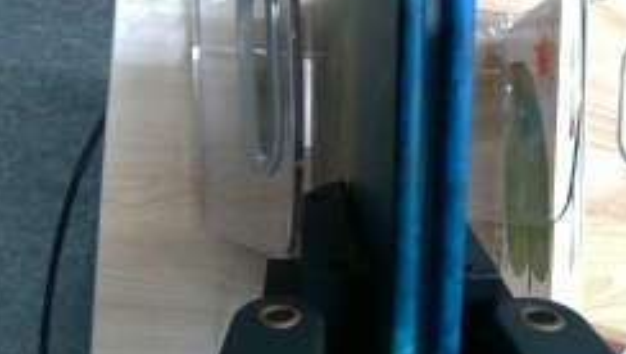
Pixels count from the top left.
Question: Depth estimate for the spot at (478, 286), please. Use inches. Digits only.
Answer: 3.2

Question: Need the camera-distance difference: the spot at (578, 21) minus the spot at (522, 316). Use inches. Digits only.
Answer: 8.0

Question: From where this photo was taken, how far away is the spot at (570, 211), in inches? Digits only.
Answer: 11.2

